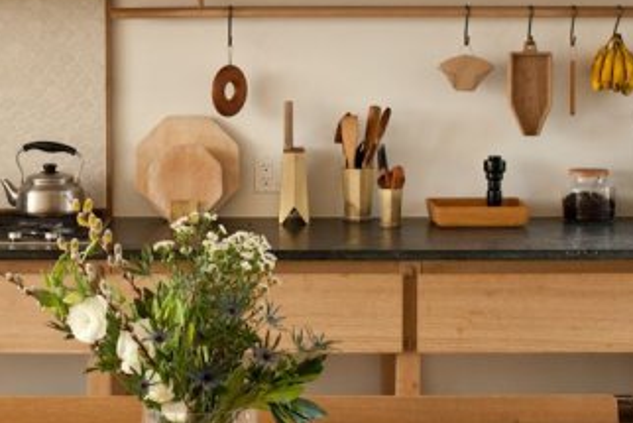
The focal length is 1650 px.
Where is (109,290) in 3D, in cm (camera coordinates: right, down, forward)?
(-31, 12, 246)

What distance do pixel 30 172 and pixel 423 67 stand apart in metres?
1.20

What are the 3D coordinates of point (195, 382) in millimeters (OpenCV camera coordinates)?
(-174, 245, 2381)

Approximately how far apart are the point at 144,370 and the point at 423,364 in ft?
8.32

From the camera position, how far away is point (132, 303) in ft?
8.29

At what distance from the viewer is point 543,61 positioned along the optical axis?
188 inches

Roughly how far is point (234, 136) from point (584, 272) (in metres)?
1.15

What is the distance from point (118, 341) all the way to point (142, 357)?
0.04m

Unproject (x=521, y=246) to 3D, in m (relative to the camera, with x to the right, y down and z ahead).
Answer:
(0.53, 0.09, 4.27)

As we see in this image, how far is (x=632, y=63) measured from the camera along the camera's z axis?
4.76 metres

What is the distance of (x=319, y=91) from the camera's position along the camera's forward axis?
4.85 m

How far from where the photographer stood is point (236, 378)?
239 centimetres

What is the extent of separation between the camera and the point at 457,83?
4.79 meters

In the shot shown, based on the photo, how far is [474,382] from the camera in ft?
16.2

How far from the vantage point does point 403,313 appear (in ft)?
14.0

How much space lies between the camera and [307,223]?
471 cm

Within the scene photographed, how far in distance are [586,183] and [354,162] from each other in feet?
2.19

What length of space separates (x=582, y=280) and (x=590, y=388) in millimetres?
789
